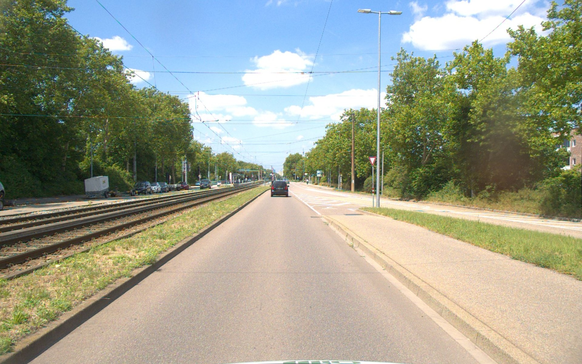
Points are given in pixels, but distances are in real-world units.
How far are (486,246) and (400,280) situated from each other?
310cm

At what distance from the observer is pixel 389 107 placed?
162 ft

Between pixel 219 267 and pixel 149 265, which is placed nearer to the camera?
pixel 149 265

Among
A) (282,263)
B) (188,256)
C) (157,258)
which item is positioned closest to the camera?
(157,258)

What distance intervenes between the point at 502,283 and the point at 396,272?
193 cm

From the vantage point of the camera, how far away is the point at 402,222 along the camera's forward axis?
15591mm

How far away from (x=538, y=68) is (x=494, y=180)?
1151cm

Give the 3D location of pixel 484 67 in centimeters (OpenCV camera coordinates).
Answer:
(1305, -734, 3381)

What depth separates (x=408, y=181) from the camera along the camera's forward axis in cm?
4818

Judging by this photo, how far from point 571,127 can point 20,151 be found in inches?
1741

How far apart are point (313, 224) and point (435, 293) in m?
11.2

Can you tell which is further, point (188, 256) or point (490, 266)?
point (188, 256)

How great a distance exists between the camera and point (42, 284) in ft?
20.6

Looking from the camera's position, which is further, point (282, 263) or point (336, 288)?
point (282, 263)

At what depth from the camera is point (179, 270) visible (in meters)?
8.21

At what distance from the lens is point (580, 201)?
88.0 feet

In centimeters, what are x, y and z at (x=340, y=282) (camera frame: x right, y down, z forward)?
(68, 148, 739)

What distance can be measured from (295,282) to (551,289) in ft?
11.2

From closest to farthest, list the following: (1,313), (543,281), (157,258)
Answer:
(1,313), (543,281), (157,258)

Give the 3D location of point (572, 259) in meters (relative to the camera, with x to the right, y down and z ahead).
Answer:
(4.29, 1.19, 7.59)

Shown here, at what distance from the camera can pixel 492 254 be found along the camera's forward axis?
28.9ft

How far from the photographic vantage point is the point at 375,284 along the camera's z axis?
23.8ft

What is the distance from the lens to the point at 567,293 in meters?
5.78
